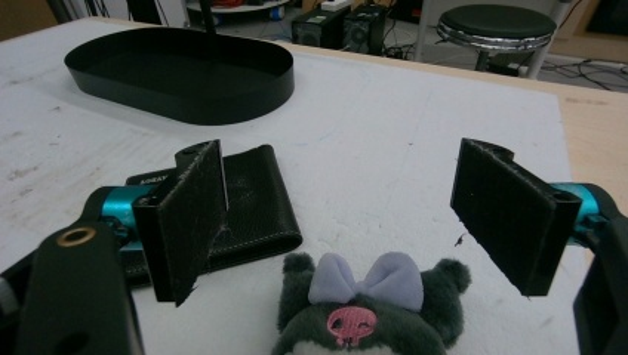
Q: distance from camera to pixel (625, 153)? Tell me briefly.
A: Its depth is about 0.267 m.
Q: How far does pixel (190, 286) lie from the point of view of this shot? Tell me briefly.
A: 0.083 m from the camera.
Q: Could you figure out which of the plush toy at (371, 311) and pixel (45, 159) is farther away? Tell me briefly.
A: Pixel (45, 159), it's more distant.
Q: how far away is pixel (258, 74) from the camera in this shot
Tell me briefly.
A: I'd estimate 0.391 m.
